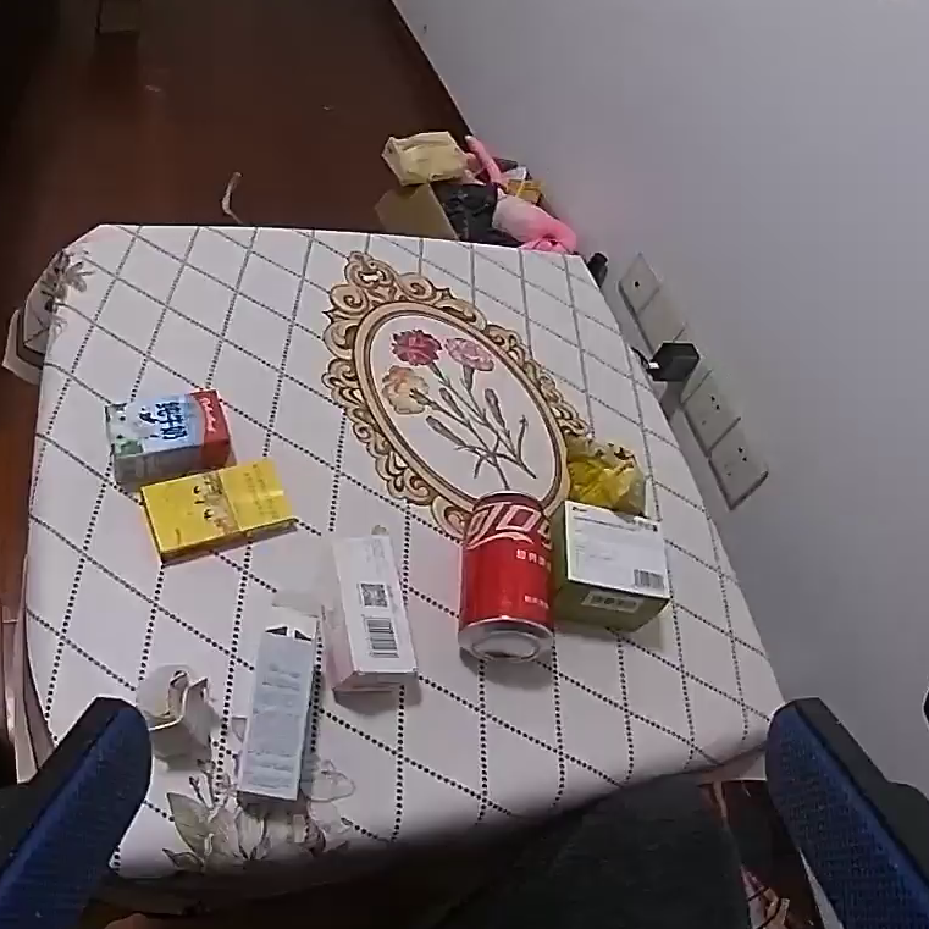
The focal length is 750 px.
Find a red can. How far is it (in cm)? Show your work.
Pixel: (507, 575)
Edges: (506, 493), (506, 658)
Span in the image = 658 - 493 = 165 px
Actual span ~ 11.6 cm
Depth = focal length * actual span / span in the image = 750 * 11.6 / 165 = 52.7 cm
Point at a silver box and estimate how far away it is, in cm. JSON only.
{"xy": [281, 713], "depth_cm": 42.1}
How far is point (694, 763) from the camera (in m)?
0.532
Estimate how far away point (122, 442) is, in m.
0.490
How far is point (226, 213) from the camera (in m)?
1.368
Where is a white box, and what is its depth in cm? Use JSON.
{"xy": [372, 612], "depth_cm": 47.5}
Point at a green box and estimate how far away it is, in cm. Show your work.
Pixel: (610, 567)
Edges: (611, 512), (611, 630)
Span in the image = 630 - 512 = 118 px
Actual span ~ 9.0 cm
Depth = focal length * actual span / span in the image = 750 * 9.0 / 118 = 57.2 cm
